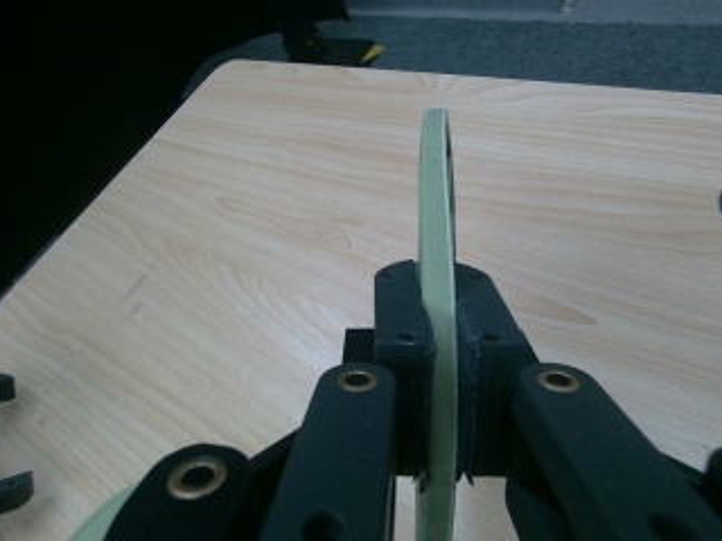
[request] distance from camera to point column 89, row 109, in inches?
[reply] roughly 46.8in
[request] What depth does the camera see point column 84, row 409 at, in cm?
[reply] roughly 36.4cm
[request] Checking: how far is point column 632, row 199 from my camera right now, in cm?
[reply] roughly 29.1cm
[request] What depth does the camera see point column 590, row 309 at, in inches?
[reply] roughly 10.4in
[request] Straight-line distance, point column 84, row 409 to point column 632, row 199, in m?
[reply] roughly 0.400m
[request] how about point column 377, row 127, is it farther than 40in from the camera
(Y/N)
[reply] N
